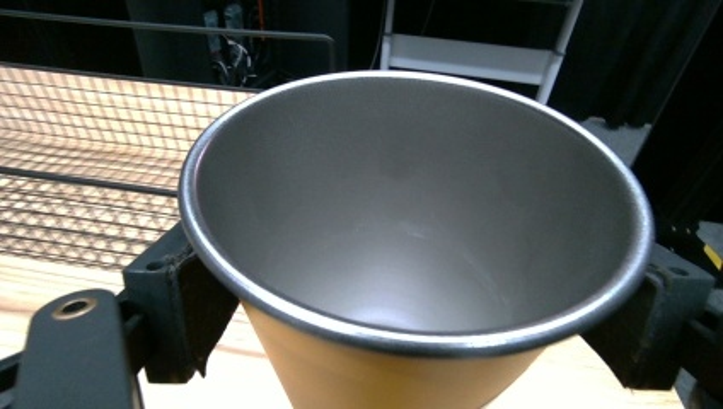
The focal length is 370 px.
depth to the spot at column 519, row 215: 9.4 cm
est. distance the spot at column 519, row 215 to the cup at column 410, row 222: 3.9 cm
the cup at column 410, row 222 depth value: 12.5 cm
